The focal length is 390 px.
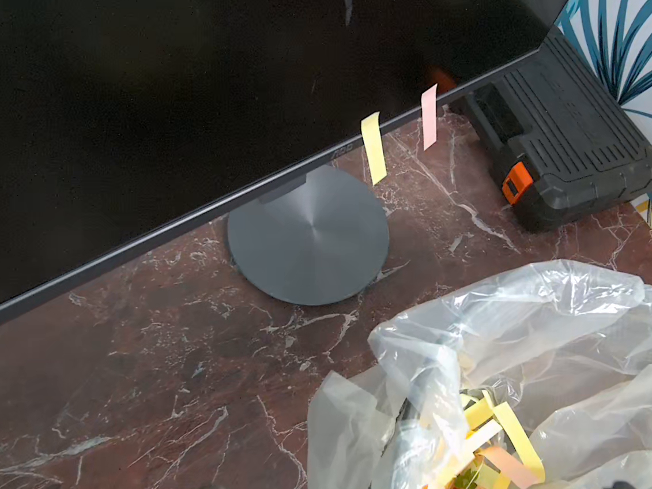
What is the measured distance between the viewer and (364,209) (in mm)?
532

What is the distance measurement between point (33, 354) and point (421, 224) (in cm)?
44.5

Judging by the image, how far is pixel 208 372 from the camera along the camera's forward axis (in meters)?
0.43

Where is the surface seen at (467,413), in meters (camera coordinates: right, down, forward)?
(0.141, 0.157, 0.353)

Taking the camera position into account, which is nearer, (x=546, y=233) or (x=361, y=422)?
(x=361, y=422)

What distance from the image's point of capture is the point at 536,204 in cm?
50.6

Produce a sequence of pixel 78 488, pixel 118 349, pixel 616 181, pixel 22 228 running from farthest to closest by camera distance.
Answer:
pixel 616 181 → pixel 118 349 → pixel 78 488 → pixel 22 228

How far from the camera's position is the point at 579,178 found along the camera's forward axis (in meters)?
0.51

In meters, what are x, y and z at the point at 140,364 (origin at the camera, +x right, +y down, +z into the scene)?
(-0.181, 0.116, 0.437)

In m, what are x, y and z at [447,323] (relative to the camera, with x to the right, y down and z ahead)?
(0.059, 0.036, 0.178)

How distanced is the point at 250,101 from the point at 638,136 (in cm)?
64.7

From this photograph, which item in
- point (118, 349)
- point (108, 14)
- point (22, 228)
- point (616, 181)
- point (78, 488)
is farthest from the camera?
point (616, 181)

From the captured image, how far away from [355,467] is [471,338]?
0.08 meters

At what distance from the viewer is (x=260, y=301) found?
18.71 inches

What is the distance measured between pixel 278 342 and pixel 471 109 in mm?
444

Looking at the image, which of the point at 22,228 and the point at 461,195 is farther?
the point at 461,195

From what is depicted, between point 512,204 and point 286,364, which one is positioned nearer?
point 286,364

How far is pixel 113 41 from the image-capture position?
183 mm

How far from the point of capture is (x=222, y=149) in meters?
0.27

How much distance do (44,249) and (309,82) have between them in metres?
0.17

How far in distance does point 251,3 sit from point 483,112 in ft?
1.61

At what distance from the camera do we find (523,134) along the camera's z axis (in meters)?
0.55

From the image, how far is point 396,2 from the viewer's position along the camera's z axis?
0.26m
